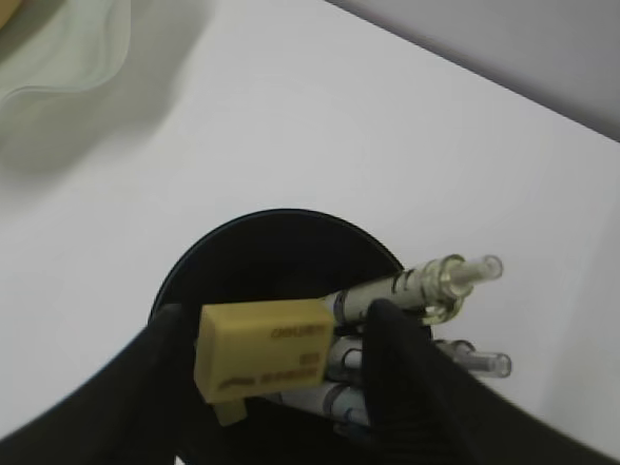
Input: How much do I need to move up or down, in my own frame, to center the gripper on the eraser near x=257, y=348? No need to be exact.
Output: Down 9 millimetres
Input: Along the approach axis only, how far from the fingertips to the eraser near x=257, y=348? No need to be exact.
Output: ~10 millimetres
